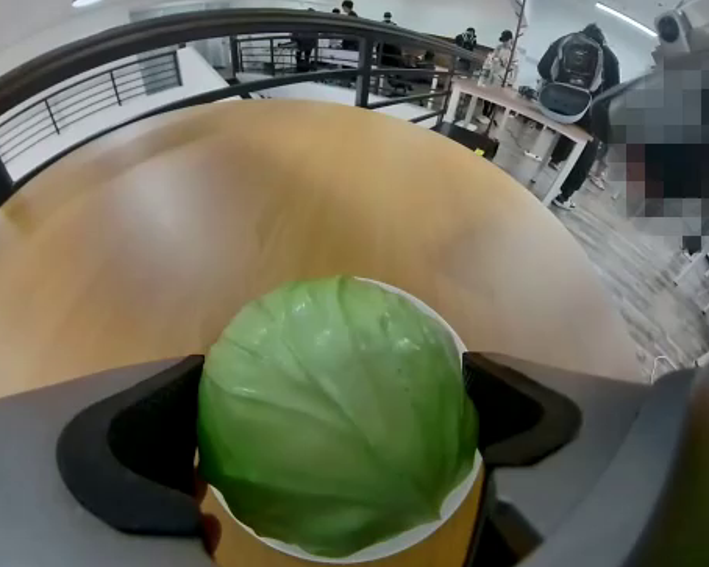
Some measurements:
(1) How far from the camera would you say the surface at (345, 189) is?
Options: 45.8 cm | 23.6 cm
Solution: 23.6 cm
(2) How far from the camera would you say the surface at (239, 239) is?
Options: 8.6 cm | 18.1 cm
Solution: 18.1 cm
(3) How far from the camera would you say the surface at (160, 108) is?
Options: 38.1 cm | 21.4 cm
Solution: 38.1 cm
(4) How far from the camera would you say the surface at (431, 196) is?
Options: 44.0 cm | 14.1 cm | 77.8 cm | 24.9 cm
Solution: 24.9 cm
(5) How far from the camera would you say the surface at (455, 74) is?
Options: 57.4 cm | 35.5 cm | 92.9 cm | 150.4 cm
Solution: 150.4 cm
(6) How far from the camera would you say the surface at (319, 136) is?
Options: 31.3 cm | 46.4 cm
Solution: 31.3 cm
